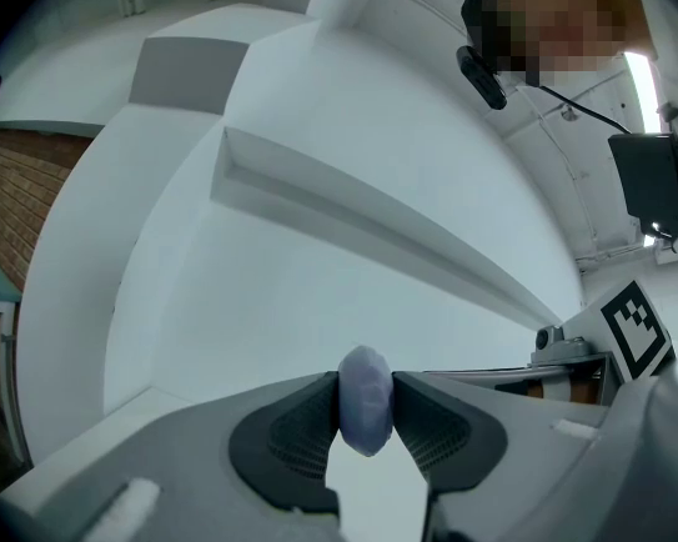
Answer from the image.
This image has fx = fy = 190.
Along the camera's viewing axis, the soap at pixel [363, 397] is 8 centimeters out.
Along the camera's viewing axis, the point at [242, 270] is 51 centimeters out.
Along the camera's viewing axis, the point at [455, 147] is 74 centimeters out.
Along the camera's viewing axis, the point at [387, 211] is 60 centimeters out.
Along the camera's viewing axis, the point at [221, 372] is 43 centimeters out.
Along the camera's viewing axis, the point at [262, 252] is 54 centimeters out.
